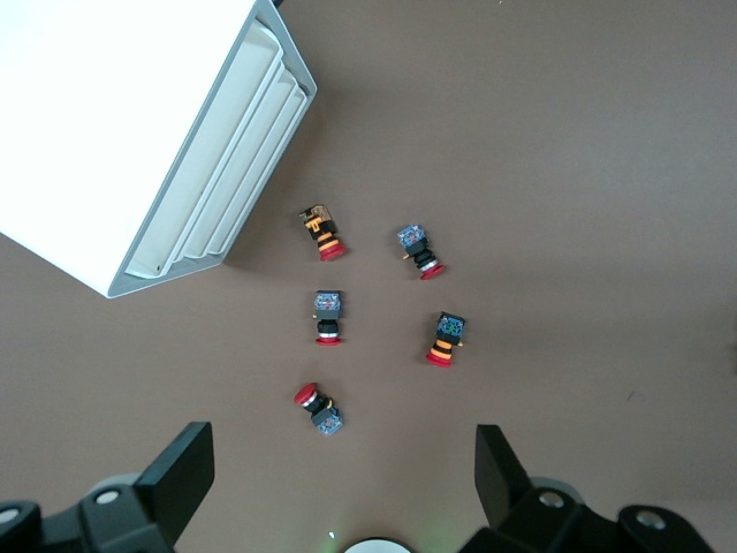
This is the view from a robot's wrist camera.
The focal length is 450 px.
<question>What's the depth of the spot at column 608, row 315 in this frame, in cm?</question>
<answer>66.4 cm.</answer>
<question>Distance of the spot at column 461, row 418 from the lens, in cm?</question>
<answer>69.4 cm.</answer>
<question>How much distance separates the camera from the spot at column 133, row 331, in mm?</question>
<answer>684 mm.</answer>
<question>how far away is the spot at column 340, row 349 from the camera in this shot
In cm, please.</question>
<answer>68.1 cm.</answer>
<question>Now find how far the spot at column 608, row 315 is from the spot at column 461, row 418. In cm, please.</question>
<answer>27.2 cm.</answer>
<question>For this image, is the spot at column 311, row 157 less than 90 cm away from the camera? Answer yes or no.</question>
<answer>Yes.</answer>
